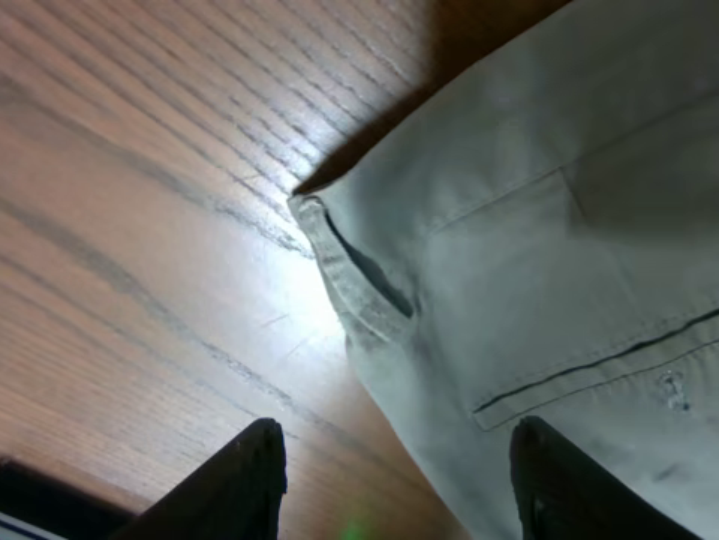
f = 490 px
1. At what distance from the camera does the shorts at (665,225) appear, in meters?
Around 0.137 meters.
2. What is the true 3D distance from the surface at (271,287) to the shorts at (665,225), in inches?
That's roughly 5.1 inches.
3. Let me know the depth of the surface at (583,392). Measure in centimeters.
Depth: 17.4 centimeters.
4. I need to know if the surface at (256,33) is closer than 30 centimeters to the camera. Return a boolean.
True
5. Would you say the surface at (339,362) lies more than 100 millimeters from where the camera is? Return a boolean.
True
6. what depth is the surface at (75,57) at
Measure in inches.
Its depth is about 5.6 inches.
